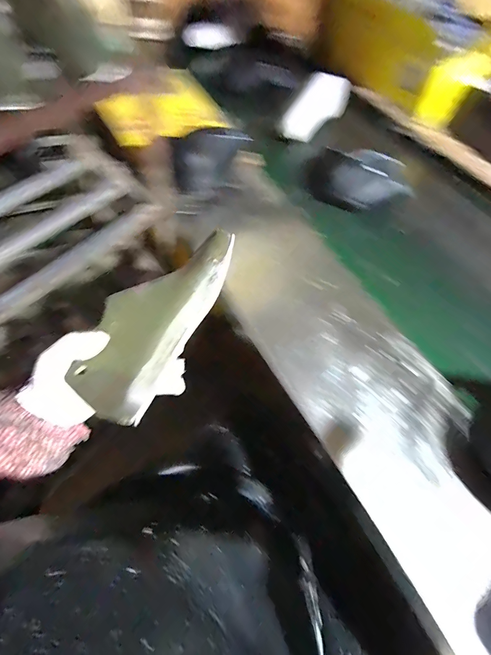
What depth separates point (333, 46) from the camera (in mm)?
1003

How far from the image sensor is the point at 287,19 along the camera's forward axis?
0.953 metres

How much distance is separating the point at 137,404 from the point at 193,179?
0.472 meters

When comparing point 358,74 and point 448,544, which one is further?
point 358,74

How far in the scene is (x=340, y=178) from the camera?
2.175ft

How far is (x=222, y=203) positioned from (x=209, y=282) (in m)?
0.372

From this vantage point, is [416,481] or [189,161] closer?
[416,481]

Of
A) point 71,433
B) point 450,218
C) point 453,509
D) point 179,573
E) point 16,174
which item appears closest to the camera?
point 179,573

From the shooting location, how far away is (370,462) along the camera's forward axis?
43.4cm

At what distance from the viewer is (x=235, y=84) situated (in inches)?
43.07

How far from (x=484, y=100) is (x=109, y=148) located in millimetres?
841

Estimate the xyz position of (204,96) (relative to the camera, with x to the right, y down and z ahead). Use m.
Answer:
(-0.111, -0.628, 0.905)

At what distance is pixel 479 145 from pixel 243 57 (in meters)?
0.783

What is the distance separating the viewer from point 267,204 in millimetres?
709

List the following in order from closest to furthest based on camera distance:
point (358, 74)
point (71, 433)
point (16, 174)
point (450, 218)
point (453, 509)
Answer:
point (71, 433), point (453, 509), point (16, 174), point (450, 218), point (358, 74)

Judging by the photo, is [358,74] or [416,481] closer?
[416,481]

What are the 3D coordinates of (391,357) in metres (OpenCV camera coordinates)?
(0.223, 0.045, 0.509)

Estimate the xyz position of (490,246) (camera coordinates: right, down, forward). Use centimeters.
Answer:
(47.5, -15.7, 64.4)

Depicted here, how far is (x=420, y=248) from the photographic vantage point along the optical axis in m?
0.700

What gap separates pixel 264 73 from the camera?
110.6 cm

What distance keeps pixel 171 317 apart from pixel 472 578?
42.9 cm

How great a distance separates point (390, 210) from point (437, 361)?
12.99 inches

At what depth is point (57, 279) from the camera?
52.8 centimetres
